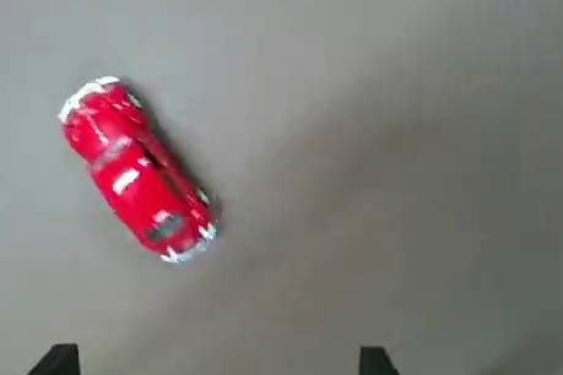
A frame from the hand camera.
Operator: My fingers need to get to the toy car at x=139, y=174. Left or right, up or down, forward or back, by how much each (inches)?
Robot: Left 2.1in / up 2.0in / forward 4.4in.
